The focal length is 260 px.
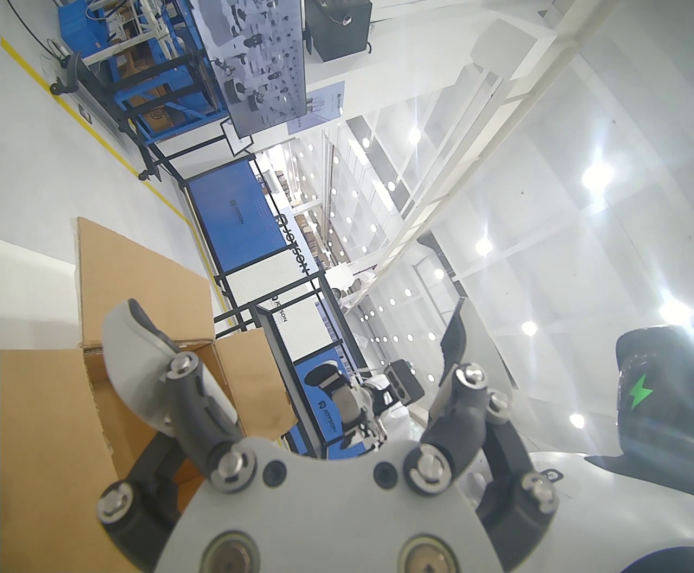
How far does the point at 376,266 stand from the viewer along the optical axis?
7004 millimetres

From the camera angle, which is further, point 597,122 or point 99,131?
point 597,122

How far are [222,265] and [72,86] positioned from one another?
206.6 cm

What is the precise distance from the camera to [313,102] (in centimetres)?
317.7

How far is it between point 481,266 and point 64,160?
5.828 meters

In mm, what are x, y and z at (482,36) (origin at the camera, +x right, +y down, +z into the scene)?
(2097, -3547, 3305)

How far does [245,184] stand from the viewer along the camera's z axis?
343.1cm

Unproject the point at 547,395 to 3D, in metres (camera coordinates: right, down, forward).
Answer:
(4.031, 1.941, 4.626)

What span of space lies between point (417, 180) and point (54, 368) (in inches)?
231.45

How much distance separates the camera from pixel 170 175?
124.85 inches

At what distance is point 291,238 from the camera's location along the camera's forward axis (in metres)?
3.264

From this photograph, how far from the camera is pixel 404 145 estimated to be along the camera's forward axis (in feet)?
16.258

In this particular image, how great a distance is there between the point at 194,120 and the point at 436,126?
3.978 metres

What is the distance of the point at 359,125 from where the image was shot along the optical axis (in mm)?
5128

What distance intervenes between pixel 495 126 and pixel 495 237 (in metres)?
1.854

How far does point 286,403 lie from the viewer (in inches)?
22.46

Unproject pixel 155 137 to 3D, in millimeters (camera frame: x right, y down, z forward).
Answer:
(-1793, -1573, 2536)

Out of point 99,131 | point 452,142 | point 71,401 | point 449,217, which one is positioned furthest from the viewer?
point 449,217

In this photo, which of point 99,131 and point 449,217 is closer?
point 99,131

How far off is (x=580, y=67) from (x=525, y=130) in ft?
3.329

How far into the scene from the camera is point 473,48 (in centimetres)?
344.9

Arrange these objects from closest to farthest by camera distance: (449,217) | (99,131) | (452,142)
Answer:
(99,131) < (452,142) < (449,217)

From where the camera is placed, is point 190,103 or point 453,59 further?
point 453,59
